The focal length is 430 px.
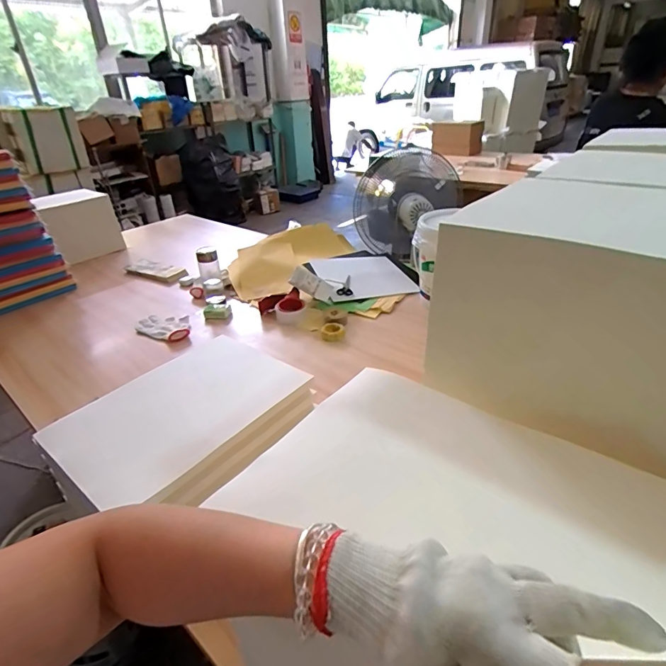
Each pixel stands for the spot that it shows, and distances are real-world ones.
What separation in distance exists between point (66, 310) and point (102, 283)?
160 mm

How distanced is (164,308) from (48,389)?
0.435 metres

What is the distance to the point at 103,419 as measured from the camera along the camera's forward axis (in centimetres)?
70.4

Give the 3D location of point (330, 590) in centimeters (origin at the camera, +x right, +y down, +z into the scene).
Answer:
(-0.1, 15.0, 24.8)

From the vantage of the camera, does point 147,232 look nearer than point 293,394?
No

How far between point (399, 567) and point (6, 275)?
64.03 inches

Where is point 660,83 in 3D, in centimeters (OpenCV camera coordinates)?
(125.5, -95.7, 162.8)

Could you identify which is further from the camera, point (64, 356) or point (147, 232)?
point (147, 232)

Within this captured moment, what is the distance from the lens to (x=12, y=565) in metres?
0.273

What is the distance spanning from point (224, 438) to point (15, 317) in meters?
1.279

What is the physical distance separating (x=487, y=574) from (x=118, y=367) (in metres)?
1.166

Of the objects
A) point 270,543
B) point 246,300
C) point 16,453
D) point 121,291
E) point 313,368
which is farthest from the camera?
point 16,453

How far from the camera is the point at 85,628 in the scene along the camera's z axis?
0.275 meters

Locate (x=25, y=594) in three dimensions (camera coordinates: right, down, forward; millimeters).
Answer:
(-188, 160, 260)

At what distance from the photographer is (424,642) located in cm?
21.7

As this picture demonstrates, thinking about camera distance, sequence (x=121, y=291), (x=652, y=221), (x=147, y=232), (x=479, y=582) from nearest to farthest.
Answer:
(x=479, y=582) < (x=652, y=221) < (x=121, y=291) < (x=147, y=232)

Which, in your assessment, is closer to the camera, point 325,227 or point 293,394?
point 293,394

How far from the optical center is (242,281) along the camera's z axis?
150.7cm

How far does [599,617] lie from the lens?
0.217 meters

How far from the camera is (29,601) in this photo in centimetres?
25.8

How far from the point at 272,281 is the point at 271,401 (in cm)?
88.5

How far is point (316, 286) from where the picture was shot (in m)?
1.311

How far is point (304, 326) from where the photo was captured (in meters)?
1.255
